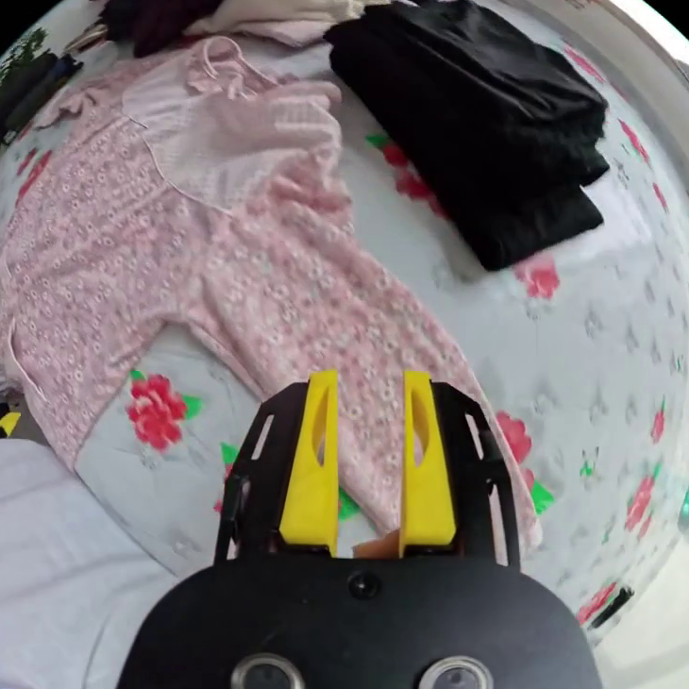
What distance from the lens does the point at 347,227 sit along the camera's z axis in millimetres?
248

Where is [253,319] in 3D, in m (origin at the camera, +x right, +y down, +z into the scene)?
(-0.083, -0.024, 0.233)

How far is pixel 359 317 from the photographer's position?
23.5 cm

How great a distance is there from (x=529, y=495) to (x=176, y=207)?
52.1cm

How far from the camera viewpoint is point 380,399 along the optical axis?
9.07 inches

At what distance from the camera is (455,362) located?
0.23 metres

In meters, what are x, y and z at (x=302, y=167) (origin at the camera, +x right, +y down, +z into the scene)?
(-0.046, -0.196, 0.257)

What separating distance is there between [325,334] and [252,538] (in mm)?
191

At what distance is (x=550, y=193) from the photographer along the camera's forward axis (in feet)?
0.70

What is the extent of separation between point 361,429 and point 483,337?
15.4cm

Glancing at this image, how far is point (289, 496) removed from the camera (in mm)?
64

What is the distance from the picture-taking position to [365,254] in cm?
23.4

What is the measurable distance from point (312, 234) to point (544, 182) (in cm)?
25.5

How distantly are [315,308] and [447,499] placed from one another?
0.20m

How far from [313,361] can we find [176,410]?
6.01 inches

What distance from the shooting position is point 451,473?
0.220ft

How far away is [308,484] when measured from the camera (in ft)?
0.22

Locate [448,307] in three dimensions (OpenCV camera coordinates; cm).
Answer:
(10.2, -3.8, 24.7)
